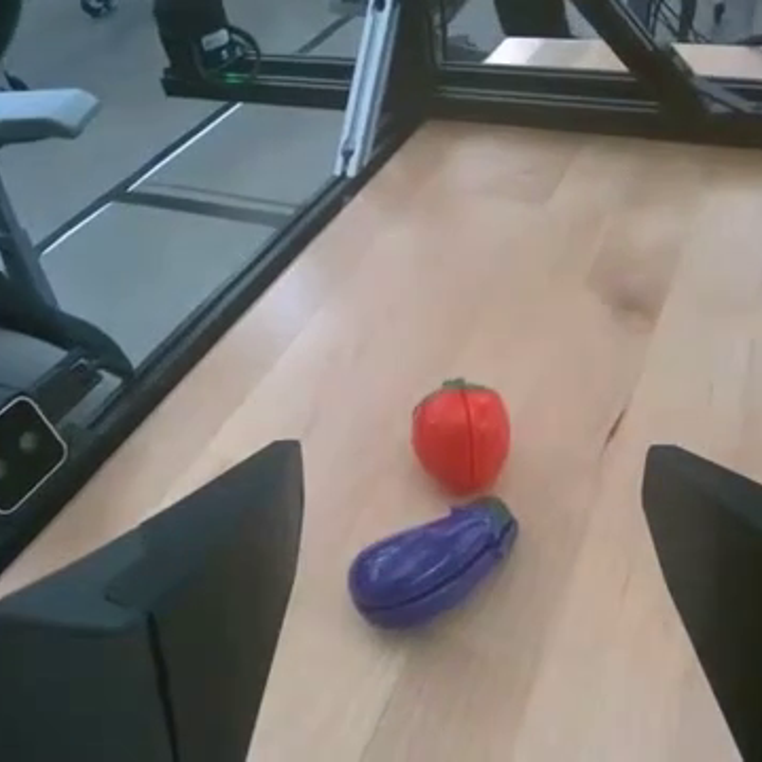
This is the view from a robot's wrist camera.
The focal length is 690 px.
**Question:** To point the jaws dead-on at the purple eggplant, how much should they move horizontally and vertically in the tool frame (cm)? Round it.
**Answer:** left by 1; down by 10

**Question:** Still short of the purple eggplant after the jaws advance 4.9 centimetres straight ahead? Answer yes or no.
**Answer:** yes

